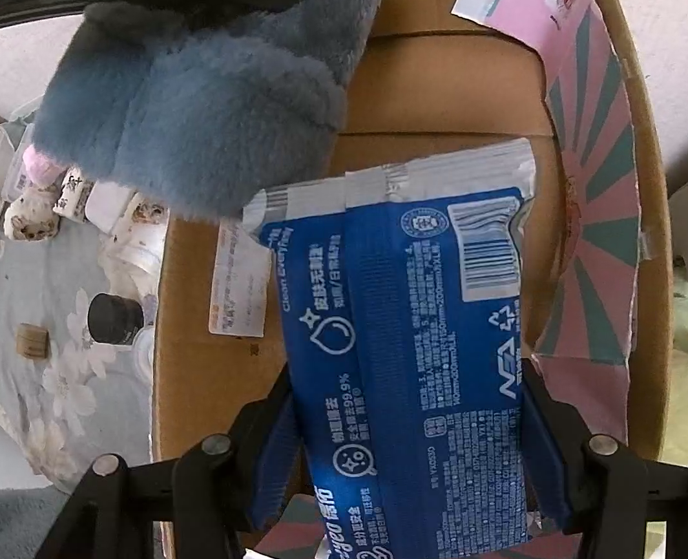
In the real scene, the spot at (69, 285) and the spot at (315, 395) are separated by 318 mm, point to point.
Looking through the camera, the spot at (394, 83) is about 213 mm away.
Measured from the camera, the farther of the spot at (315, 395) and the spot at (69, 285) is the spot at (69, 285).
